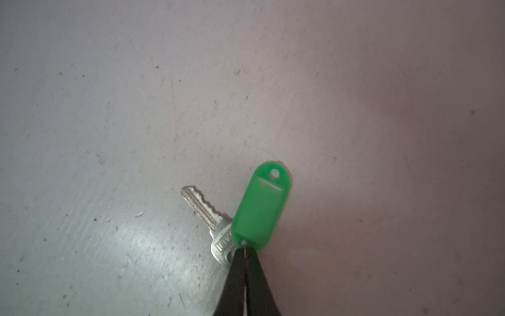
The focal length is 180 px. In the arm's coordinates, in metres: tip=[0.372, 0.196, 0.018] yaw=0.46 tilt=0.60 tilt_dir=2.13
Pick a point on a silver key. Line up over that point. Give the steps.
Silver key: pixel (223, 248)
Going straight down, the gripper lands at: (246, 252)
Error right in the image ~ -0.013 m
Error up in the image ~ 0.002 m
Image right, in the arm's axes = (cos(yaw), sin(yaw)) = (cos(0.46), sin(0.46)) = (0.896, 0.444)
Image up, in the arm's axes = (-sin(yaw), cos(yaw)) = (-0.444, 0.896)
Move = error right * image right + error up * image up = -0.013 * (0.896, 0.444) + 0.002 * (-0.444, 0.896) = (-0.013, -0.004) m
New position = tip + move = (0.372, 0.196) + (-0.013, -0.004) = (0.359, 0.192) m
Length of the move = sqrt((-0.013)**2 + (-0.004)**2) = 0.014 m
Already lined up (within 0.02 m)? 0.014 < 0.02, so yes
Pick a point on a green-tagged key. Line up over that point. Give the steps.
Green-tagged key: pixel (267, 191)
Going straight down, the gripper lands at: (246, 252)
Error right in the image ~ 0.012 m
Error up in the image ~ 0.034 m
Image right, in the arm's axes = (cos(yaw), sin(yaw)) = (cos(0.46), sin(0.46)) = (0.896, 0.444)
Image up, in the arm's axes = (-sin(yaw), cos(yaw)) = (-0.444, 0.896)
Move = error right * image right + error up * image up = 0.012 * (0.896, 0.444) + 0.034 * (-0.444, 0.896) = (-0.004, 0.036) m
New position = tip + move = (0.372, 0.196) + (-0.004, 0.036) = (0.368, 0.232) m
Length of the move = sqrt((-0.004)**2 + 0.036**2) = 0.036 m
Already lined up (within 0.02 m)? 0.036 >= 0.02, so no
